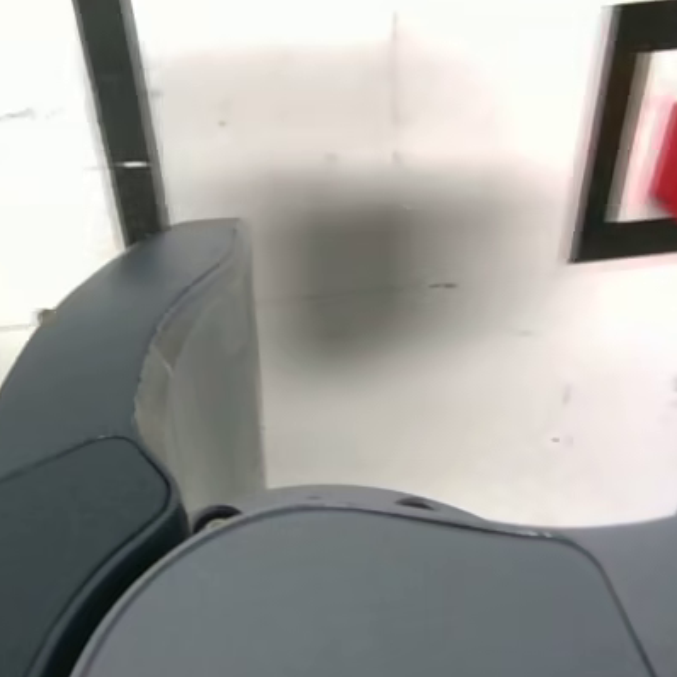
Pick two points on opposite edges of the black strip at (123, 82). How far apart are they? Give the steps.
Real size: about 1.9 cm
Edges: (92, 89), (144, 78)
Size in the image = sqrt((144 - 92)^2 + (89 - 78)^2) = 53 px
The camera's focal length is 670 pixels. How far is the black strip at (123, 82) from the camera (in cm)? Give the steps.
Distance = focal length * real size / size in the image = 670 * 1.9 / 53 = 24.0 cm
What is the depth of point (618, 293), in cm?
29.9
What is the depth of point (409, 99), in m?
0.250
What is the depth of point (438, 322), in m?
0.302
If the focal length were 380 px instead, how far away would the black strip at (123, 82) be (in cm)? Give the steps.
Distance = focal length * real size / size in the image = 380 * 1.9 / 53 = 13.6 cm
